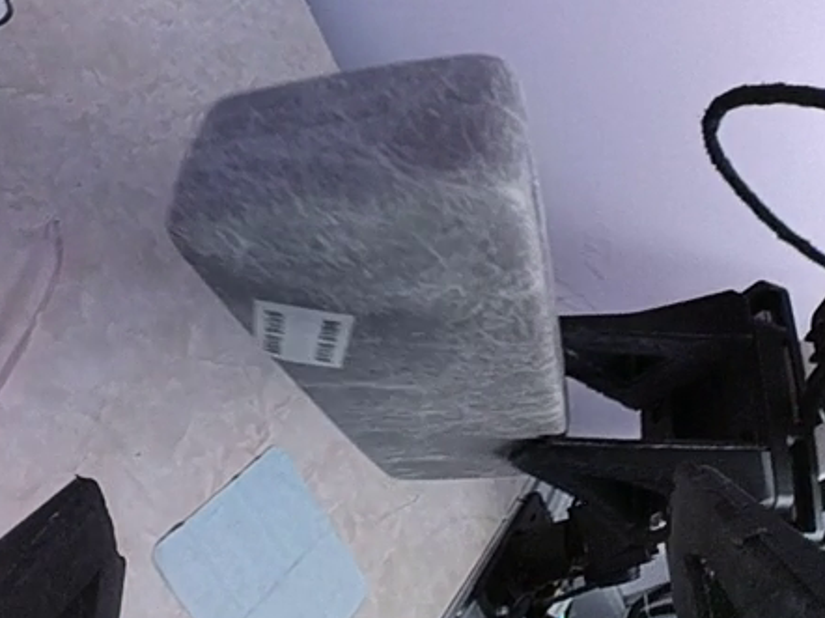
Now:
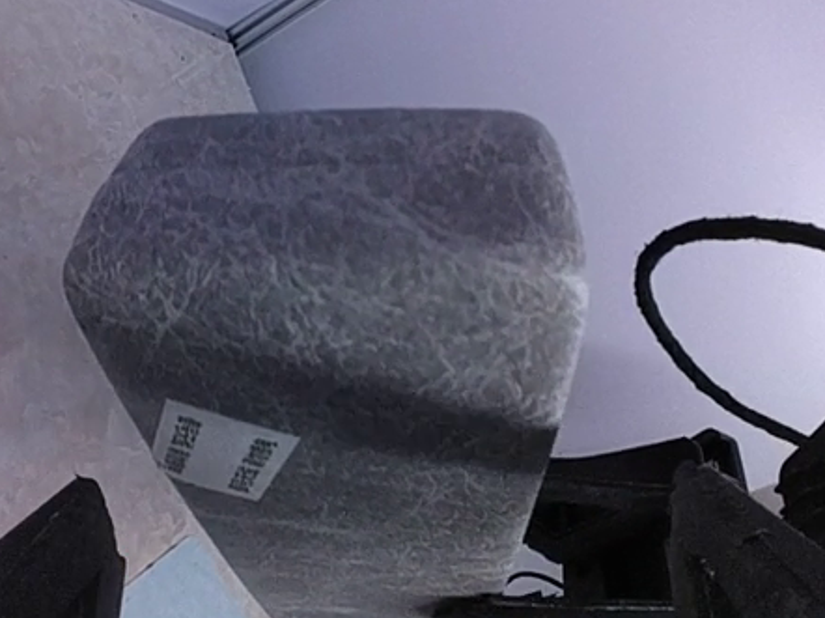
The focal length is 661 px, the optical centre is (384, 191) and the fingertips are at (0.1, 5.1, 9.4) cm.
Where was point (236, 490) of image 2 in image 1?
[321, 361]
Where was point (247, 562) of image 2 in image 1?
[348, 421]
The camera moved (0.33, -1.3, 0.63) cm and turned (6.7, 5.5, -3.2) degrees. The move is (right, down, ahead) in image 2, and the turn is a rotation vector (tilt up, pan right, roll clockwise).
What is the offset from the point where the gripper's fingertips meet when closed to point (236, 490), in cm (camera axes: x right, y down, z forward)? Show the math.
Match in image 1: (321, 361)
Lens distortion: too large to triangulate
Estimated depth ≈ 10.4 cm
Right of the camera ≈ -2.6 cm
Down from the camera ≈ 5.1 cm
Offset = (right, down, depth) − fingertips = (-2.6, 5.1, 10.4) − (0.1, 5.1, 9.4) = (-2.7, 0.0, 1.0) cm
If I closed now, would that point be between the fingertips? maybe
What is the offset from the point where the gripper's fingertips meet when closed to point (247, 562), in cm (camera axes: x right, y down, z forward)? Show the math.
Match in image 1: (348, 421)
Lens distortion: too large to triangulate
Estimated depth ≈ 12.6 cm
Right of the camera ≈ -3.0 cm
Down from the camera ≈ 8.1 cm
Offset = (right, down, depth) − fingertips = (-3.0, 8.1, 12.6) − (0.1, 5.1, 9.4) = (-3.1, 3.0, 3.2) cm
If I closed now, would that point be between the fingertips? no
